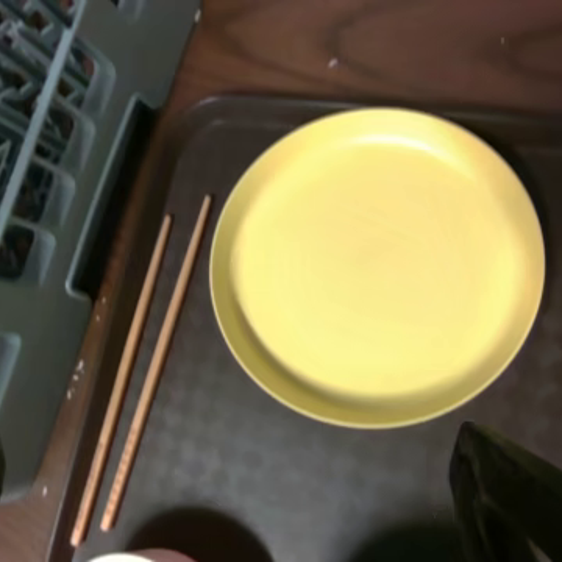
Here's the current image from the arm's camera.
(1) Edge to edge, how wide is the round yellow plate at (378,247)? Answer in cm. Round it.
Solution: 19
(2) i need the depth for the wooden chopstick at (160,353)
Answer in cm. Round it.
Solution: 35
